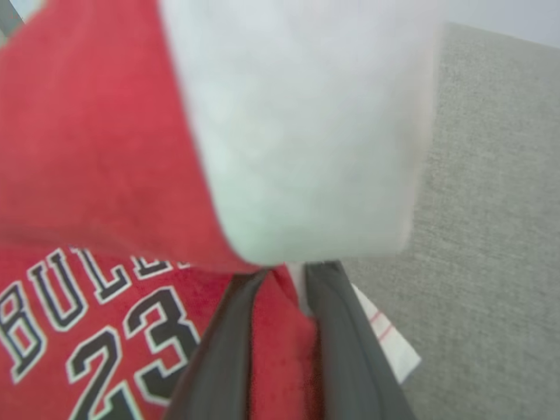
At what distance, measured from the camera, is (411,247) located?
110 millimetres

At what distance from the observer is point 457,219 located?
0.12 m

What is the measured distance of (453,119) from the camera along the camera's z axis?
154 mm

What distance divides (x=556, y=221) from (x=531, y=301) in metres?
0.04

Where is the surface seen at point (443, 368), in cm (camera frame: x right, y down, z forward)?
(5.3, 5.2, 8.6)

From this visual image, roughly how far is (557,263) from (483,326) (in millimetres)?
45

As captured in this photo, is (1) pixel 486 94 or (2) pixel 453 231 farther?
(1) pixel 486 94

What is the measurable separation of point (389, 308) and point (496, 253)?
0.05 meters

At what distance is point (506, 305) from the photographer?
96 mm

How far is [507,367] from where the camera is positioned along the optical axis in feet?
0.28

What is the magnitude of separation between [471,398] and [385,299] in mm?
39

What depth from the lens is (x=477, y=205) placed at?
0.12 m

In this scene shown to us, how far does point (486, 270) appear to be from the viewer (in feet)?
0.34

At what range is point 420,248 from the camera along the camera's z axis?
0.359ft

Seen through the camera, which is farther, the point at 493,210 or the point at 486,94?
the point at 486,94

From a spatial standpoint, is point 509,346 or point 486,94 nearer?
point 509,346

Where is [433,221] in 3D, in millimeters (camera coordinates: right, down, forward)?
(65, 5, 116)

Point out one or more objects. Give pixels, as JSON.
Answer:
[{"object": "garment", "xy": [56, 175]}]
